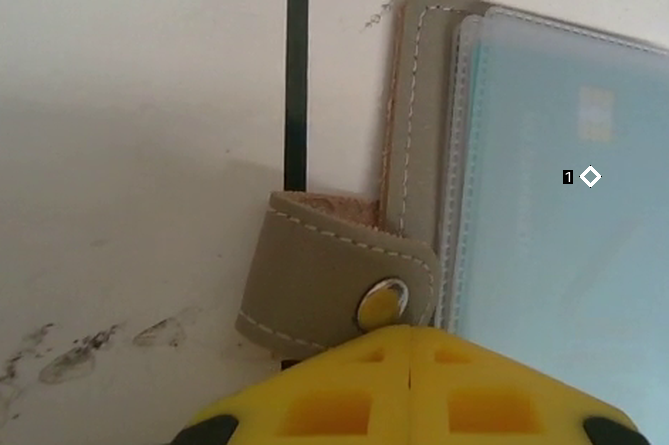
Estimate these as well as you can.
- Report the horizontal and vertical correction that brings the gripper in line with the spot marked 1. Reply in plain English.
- Jog 3.5 centimeters right and 1.9 centimeters up.
